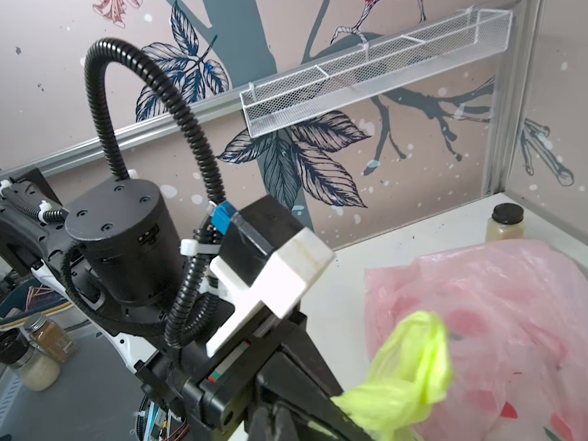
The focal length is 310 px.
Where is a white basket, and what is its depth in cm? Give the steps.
Pixel: (392, 61)
Endpoints: (244, 113), (511, 20)
Span in the image = √((511 - 244)² + (113 - 20)²) = 283 px
True span ≈ 45.1 cm
Distance = focal length · true span / span in the image = 310 · 45.1 / 283 = 49.4 cm
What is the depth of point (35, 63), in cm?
51.9
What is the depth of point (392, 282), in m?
0.58
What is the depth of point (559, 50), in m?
0.56
